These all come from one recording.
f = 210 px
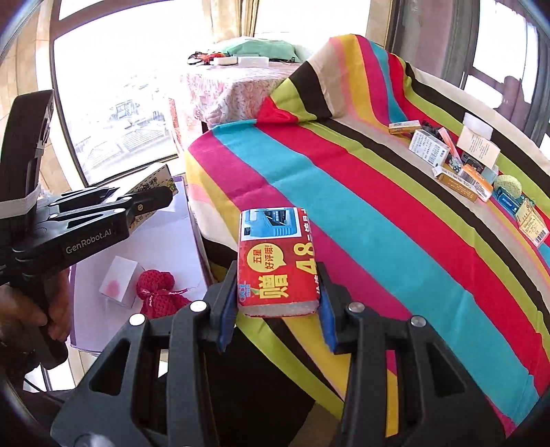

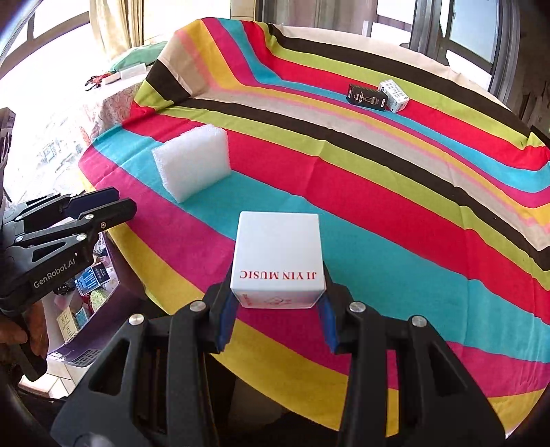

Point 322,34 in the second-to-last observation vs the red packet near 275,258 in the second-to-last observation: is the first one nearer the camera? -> Nope
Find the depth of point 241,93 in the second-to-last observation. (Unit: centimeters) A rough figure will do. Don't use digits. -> Twenty-eight centimetres
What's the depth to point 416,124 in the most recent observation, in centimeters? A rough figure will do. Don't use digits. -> Thirty-six centimetres
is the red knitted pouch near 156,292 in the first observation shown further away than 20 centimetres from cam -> Yep
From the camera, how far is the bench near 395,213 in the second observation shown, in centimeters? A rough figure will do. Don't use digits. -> Seventeen centimetres
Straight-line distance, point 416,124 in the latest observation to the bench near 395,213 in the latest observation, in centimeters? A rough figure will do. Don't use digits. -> Thirty-three centimetres
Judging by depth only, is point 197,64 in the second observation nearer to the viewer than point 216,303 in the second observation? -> Nope
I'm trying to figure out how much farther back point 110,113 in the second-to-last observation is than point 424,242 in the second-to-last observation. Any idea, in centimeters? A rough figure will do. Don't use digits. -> Sixty-nine centimetres
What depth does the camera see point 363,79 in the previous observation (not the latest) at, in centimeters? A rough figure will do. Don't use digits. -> Thirty-three centimetres
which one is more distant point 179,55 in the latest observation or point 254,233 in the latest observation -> Point 179,55 in the latest observation
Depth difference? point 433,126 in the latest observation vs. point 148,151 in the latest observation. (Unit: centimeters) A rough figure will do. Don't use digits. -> Fourteen centimetres
